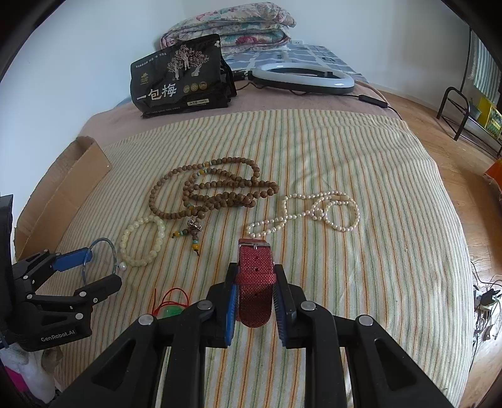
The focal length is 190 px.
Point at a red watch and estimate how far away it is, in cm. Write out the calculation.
Pixel: (255, 278)
Edges: (235, 281), (272, 285)
Span in pixels = sqrt((272 - 235)^2 + (285 - 281)^2) = 37 px
Real span: about 2.0 cm
Distance from the camera = focal length * real span / span in pixels = 190 * 2.0 / 37 = 10.3 cm
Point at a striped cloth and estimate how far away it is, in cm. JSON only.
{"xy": [401, 269], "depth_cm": 13.5}
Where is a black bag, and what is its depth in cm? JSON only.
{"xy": [189, 75], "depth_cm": 28.1}
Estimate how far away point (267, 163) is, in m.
0.22
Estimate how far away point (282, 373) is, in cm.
10.8
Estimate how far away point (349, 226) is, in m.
0.17
